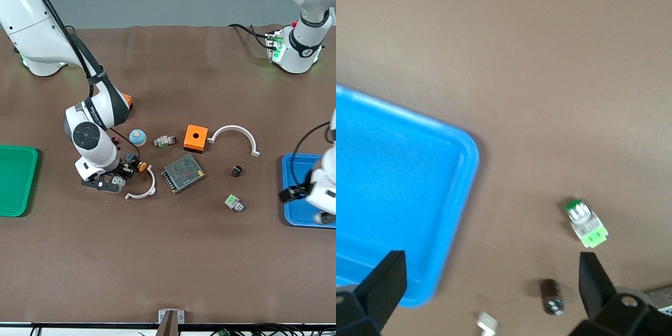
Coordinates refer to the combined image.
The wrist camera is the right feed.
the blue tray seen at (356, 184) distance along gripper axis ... 9.8 in
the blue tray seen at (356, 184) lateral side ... left
